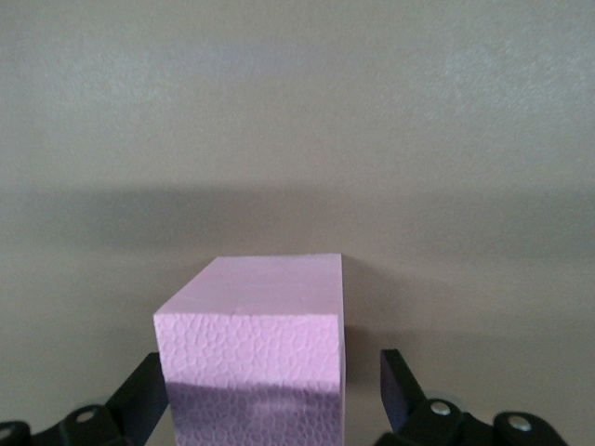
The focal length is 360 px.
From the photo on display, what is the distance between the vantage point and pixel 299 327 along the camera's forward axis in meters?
0.11

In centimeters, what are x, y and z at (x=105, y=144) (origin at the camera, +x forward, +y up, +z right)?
(16.8, 3.8, -9.1)

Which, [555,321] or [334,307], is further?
[555,321]

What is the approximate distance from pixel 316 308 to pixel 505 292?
103mm

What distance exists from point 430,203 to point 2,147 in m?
0.20

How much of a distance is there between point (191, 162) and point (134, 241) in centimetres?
4.9

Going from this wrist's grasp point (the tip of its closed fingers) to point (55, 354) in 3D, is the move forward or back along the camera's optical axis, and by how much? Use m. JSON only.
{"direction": "forward", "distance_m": 0.026}

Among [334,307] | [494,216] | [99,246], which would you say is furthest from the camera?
[99,246]

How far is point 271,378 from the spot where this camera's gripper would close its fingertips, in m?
0.05

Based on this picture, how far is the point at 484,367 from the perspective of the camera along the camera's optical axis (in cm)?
17.0

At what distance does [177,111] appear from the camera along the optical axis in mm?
161

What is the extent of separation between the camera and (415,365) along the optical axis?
17.4 centimetres

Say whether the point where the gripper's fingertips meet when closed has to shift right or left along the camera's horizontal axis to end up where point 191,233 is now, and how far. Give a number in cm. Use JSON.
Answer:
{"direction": "left", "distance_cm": 4.1}

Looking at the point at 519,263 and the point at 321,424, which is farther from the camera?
the point at 519,263

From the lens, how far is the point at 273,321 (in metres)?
0.11

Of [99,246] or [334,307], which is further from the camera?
[99,246]

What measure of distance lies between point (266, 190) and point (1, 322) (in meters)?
0.16

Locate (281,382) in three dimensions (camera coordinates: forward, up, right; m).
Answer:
(0.111, -0.049, -0.006)

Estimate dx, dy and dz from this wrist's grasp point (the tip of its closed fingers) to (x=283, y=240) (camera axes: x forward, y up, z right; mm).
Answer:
(5, 52, 3)

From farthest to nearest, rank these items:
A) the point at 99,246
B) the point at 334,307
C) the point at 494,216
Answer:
the point at 99,246, the point at 494,216, the point at 334,307

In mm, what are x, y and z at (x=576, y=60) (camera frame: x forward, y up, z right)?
(140, 64, 109)

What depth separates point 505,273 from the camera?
0.526 ft

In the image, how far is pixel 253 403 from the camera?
114mm

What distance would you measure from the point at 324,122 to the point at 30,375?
206mm

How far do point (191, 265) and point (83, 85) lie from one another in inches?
3.80

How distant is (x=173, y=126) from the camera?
0.16m

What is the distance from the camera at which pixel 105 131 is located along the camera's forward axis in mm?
167
